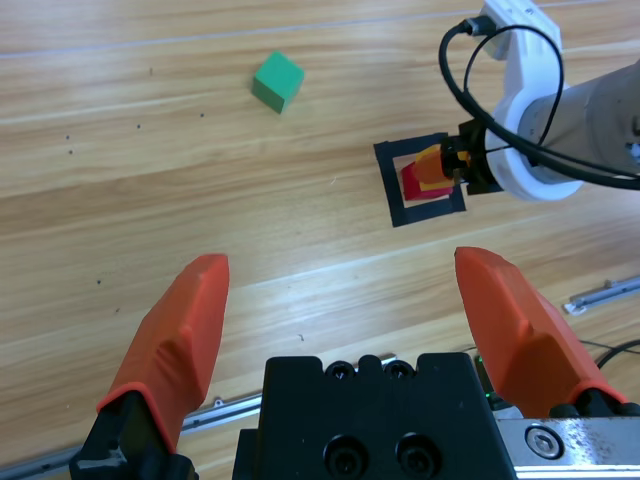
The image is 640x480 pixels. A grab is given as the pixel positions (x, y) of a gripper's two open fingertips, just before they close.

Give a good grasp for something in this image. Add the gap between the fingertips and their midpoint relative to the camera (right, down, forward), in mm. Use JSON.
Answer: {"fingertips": [[254, 70], [300, 105]], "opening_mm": 64, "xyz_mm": [-47, -174, 440]}

